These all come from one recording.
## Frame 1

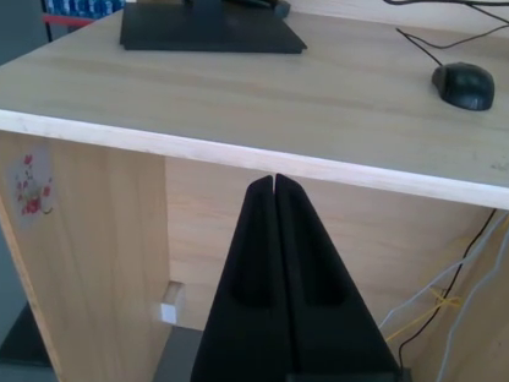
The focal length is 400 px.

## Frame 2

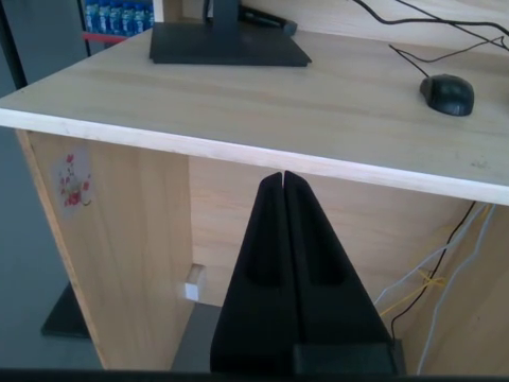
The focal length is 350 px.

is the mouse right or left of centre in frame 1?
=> right
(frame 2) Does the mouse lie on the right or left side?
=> right
